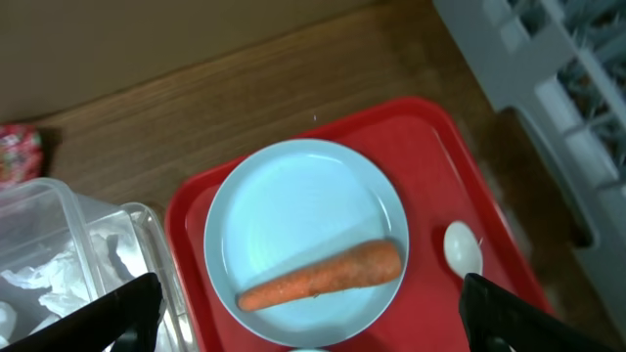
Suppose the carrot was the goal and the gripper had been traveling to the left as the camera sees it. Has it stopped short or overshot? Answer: overshot
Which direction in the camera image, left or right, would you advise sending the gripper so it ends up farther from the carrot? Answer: left
